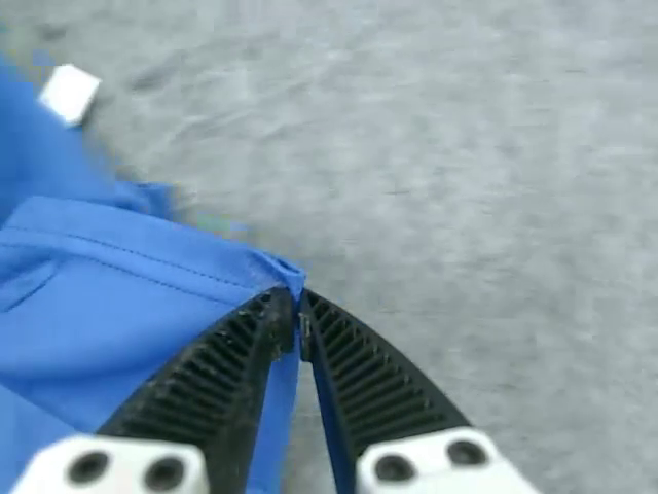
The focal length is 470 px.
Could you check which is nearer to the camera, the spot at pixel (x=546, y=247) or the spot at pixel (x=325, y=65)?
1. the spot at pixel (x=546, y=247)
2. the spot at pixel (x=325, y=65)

2

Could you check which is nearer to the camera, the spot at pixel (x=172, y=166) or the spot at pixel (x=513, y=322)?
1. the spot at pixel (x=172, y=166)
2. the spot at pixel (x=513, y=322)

1

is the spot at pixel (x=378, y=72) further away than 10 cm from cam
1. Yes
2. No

1

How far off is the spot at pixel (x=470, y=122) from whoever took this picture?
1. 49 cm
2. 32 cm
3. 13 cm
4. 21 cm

4

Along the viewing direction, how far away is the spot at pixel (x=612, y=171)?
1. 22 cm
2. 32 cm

1

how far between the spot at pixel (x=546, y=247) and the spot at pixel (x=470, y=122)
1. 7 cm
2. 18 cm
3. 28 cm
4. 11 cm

1

